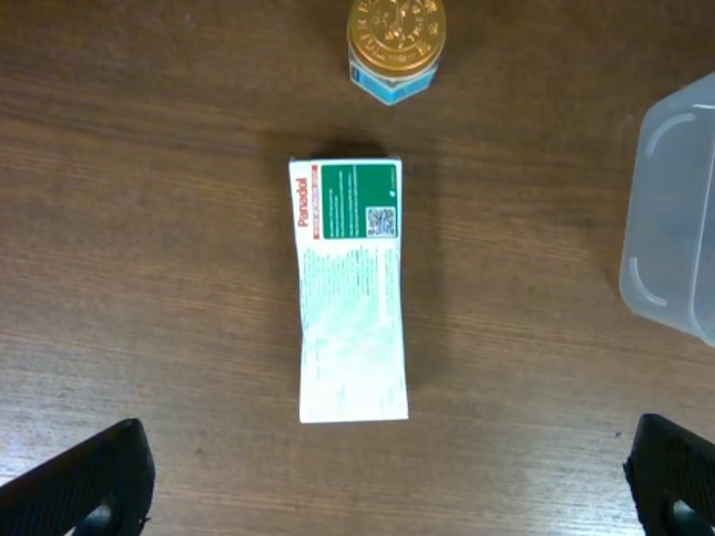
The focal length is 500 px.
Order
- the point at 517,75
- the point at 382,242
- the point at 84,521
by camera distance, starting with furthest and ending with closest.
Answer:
1. the point at 517,75
2. the point at 382,242
3. the point at 84,521

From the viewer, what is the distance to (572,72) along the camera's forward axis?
24.7 cm

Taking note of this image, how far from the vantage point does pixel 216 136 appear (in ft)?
0.829

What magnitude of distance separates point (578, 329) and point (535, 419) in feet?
0.176

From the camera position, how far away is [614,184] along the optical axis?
0.820ft

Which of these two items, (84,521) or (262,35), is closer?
(84,521)

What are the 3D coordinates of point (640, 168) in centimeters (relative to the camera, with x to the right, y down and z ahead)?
(14.8, -5.2, 24.7)

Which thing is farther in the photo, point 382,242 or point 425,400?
point 425,400

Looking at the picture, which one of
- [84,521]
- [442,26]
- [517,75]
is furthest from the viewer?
[517,75]

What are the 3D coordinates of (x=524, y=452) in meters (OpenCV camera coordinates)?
(0.090, 0.100, 0.260)

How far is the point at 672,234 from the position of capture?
21.2 centimetres

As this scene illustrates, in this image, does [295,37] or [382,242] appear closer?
[382,242]

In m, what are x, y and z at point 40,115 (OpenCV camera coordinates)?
(-0.155, -0.075, 0.254)

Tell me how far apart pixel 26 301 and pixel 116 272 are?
0.155 feet

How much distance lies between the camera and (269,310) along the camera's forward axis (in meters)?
0.258

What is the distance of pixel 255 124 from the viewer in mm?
252

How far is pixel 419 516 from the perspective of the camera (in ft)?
0.865

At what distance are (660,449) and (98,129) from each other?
0.880 feet

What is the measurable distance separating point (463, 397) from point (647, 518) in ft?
0.574

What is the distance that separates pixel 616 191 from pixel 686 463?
0.681 ft

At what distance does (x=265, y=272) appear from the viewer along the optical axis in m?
0.257

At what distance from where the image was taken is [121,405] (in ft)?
0.861

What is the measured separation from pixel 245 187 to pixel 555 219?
0.524 ft
